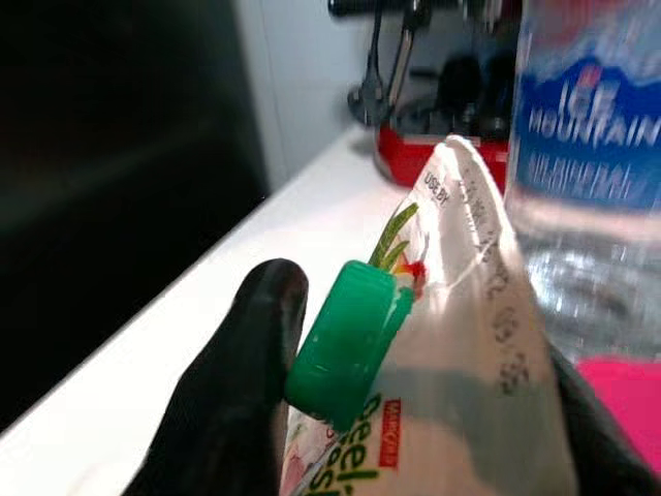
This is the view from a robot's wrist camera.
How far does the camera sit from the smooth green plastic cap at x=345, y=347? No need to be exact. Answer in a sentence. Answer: The smooth green plastic cap at x=345, y=347 is at a depth of 8 centimeters.
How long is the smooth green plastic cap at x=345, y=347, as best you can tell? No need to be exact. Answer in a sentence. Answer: In real life, the smooth green plastic cap at x=345, y=347 is about 3 centimeters long.
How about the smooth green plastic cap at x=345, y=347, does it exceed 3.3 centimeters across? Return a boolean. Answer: false
